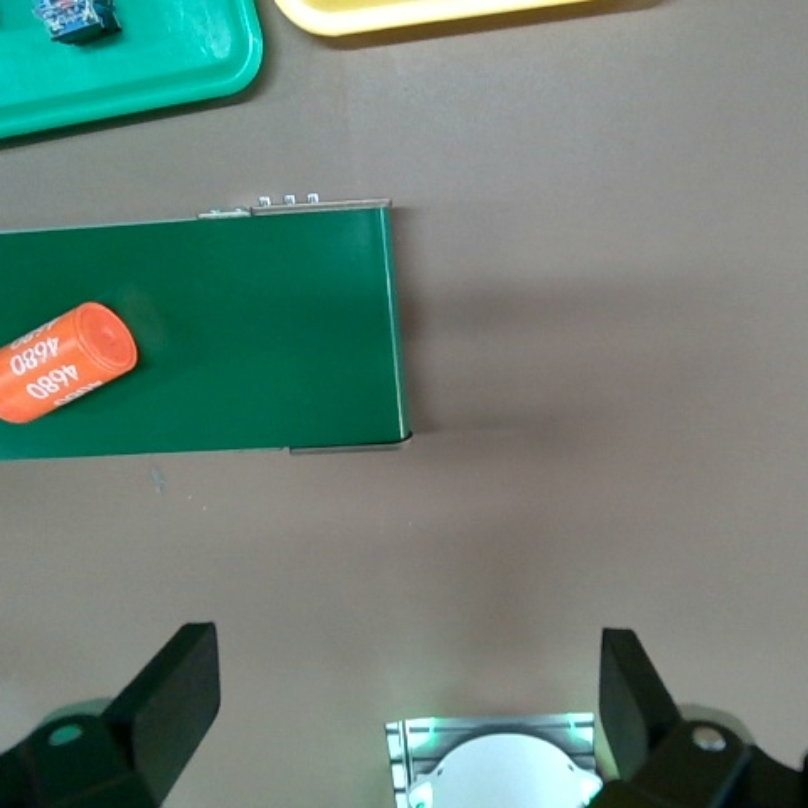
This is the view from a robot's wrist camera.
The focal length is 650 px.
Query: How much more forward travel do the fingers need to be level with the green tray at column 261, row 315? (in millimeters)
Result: 254mm
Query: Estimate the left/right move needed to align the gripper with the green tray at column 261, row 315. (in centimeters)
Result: Left by 10.9cm
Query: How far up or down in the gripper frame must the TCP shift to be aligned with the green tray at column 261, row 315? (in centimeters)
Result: Up by 8.8cm
